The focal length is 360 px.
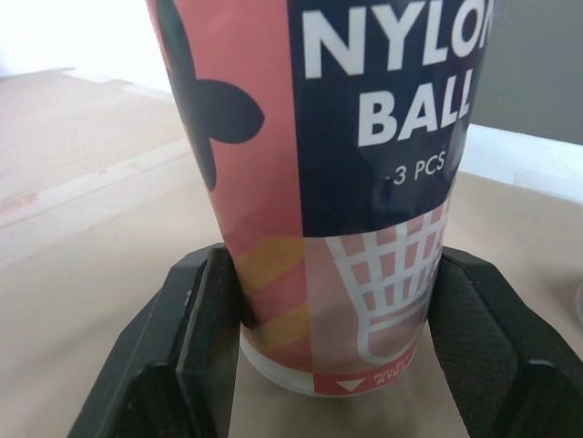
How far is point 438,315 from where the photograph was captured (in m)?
0.09

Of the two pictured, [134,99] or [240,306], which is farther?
[134,99]

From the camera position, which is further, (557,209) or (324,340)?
(557,209)

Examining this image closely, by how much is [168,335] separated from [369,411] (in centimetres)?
5.7

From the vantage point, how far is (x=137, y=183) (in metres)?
0.20

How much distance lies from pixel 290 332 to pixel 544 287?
9.7 centimetres

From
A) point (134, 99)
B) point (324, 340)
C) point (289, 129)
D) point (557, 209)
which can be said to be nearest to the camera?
point (289, 129)

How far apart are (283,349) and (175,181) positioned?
147 millimetres

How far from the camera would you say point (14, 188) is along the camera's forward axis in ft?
0.67

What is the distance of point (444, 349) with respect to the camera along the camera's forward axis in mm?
82

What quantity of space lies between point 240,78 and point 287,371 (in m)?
0.07

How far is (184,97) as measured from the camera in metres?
0.06

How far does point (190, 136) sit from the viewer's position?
65 mm

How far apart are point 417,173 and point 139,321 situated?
56 millimetres

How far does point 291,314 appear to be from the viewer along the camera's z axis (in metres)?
0.07

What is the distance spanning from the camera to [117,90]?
1.259 ft

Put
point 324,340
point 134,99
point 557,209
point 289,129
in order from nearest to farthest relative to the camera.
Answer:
point 289,129
point 324,340
point 557,209
point 134,99

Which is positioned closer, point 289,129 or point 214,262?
point 289,129

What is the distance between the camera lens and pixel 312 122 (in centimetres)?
5.4

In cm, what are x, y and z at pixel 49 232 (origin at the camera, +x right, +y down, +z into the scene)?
(-11.4, 0.6, 16.6)

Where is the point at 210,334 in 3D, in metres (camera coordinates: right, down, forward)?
(-0.015, 0.020, 0.064)

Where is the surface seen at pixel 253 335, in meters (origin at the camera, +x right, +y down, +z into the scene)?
(-0.010, 0.028, 0.089)

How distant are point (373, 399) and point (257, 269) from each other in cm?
5.0
